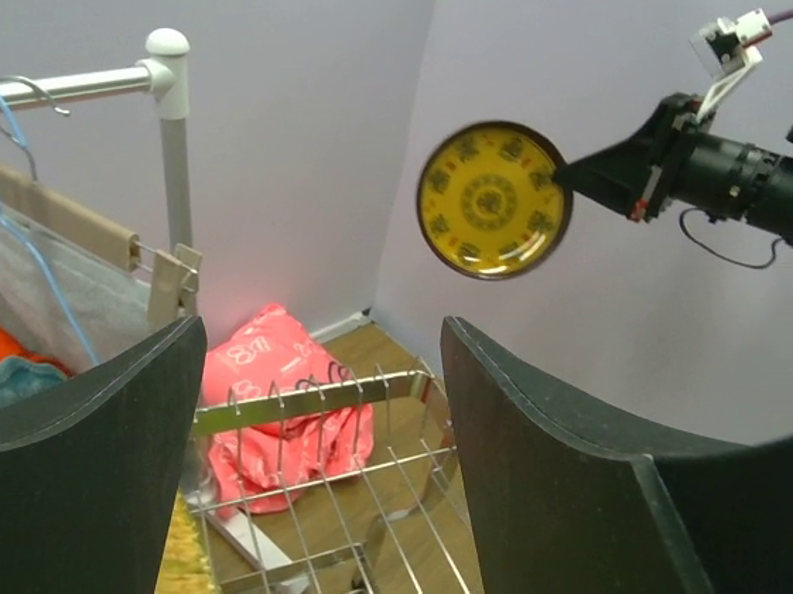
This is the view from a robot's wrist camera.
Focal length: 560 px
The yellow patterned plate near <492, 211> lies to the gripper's right.
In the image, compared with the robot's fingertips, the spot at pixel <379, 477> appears lower.
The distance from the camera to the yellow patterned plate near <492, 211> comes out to 21.1 in.
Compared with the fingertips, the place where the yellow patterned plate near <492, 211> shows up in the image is higher.
